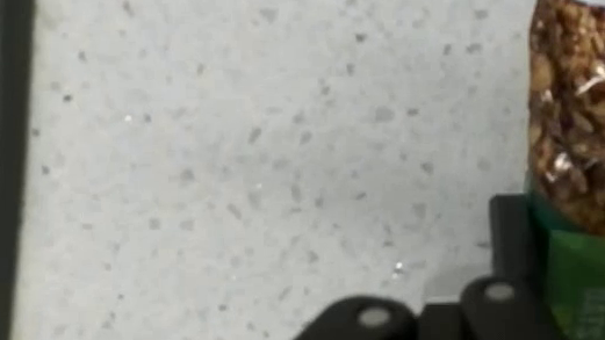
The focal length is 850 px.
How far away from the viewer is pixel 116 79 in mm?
190

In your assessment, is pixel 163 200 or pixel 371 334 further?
pixel 163 200

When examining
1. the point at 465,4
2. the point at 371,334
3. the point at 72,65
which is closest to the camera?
the point at 371,334

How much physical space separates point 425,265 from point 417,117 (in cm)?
3.4

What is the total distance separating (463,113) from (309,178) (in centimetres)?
3.7

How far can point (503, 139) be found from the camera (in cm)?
17.4

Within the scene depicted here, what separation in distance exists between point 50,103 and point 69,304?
0.047 m

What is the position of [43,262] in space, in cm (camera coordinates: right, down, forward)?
(-5.7, 2.1, 20.8)

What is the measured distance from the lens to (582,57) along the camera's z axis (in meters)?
0.144

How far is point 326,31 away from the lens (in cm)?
17.6

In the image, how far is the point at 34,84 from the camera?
195 millimetres

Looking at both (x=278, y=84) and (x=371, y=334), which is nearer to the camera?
(x=371, y=334)

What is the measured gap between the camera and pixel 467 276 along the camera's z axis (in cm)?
18.5

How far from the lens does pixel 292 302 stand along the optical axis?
0.645 ft

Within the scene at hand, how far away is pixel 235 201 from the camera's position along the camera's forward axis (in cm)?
19.2

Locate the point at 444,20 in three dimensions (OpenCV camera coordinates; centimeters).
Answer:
(2.9, -3.0, 16.9)

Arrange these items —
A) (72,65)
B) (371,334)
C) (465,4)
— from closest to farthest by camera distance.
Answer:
1. (371,334)
2. (465,4)
3. (72,65)

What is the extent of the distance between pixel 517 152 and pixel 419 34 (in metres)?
0.032

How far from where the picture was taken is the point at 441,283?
18.7cm

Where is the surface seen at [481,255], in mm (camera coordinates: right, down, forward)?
(39, 19, 183)

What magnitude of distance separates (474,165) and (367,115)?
0.025 metres
